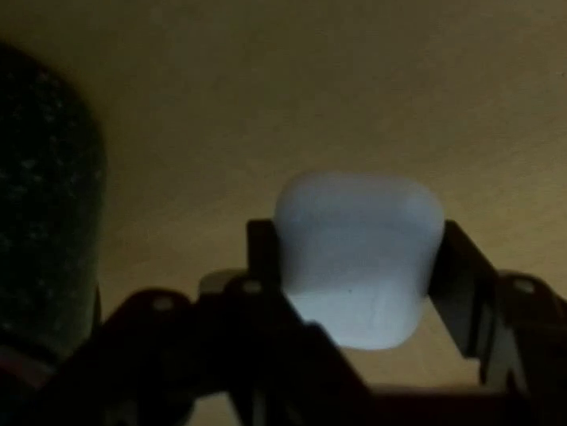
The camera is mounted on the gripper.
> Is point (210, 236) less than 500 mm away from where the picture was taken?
yes
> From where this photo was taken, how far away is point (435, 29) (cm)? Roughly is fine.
17 cm
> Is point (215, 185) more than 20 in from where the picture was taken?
no
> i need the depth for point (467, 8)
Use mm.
169 mm
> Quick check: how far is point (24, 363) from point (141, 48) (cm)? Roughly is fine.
9 cm
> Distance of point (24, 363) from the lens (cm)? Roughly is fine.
11 cm
